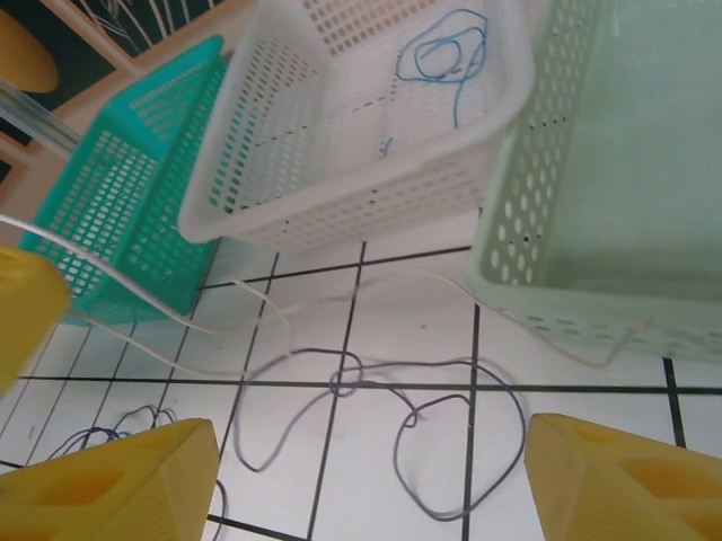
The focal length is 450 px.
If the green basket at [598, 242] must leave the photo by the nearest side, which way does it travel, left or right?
right
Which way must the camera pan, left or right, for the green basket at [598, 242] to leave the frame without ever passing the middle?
left
